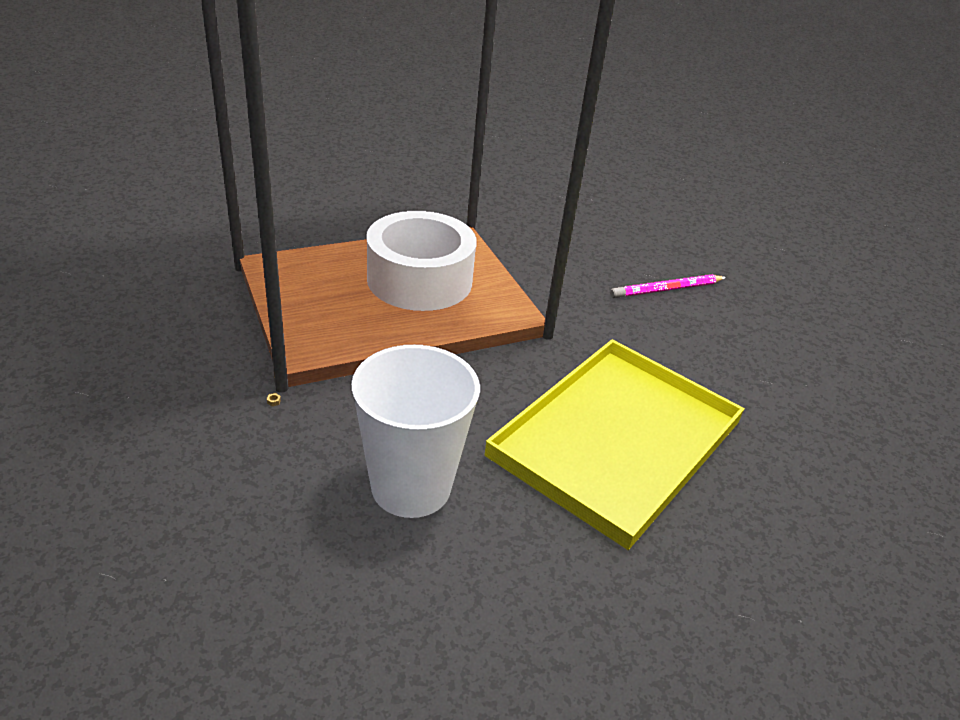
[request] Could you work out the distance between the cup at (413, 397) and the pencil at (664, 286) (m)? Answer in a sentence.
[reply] The pencil at (664, 286) lies at a distance from the cup at (413, 397) of about 0.359 metres.
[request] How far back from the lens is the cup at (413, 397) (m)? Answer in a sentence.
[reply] The cup at (413, 397) appears at a camera distance of 0.570 metres.
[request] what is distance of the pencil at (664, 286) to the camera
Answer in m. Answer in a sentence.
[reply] The depth at the pencil at (664, 286) is 0.815 metres.
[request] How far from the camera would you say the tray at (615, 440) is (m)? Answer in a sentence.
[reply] From the lens, the tray at (615, 440) is about 0.635 metres away.
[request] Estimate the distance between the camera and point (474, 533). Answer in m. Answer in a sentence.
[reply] The camera sees point (474, 533) at a depth of 0.552 metres.
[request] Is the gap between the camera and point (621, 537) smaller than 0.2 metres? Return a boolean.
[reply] false
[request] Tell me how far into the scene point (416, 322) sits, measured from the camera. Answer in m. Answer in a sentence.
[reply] Seen from the camera, point (416, 322) lies at a depth of 0.716 metres.
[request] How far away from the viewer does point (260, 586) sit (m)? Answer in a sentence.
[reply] Judging by eye, point (260, 586) is 0.504 metres from the camera.
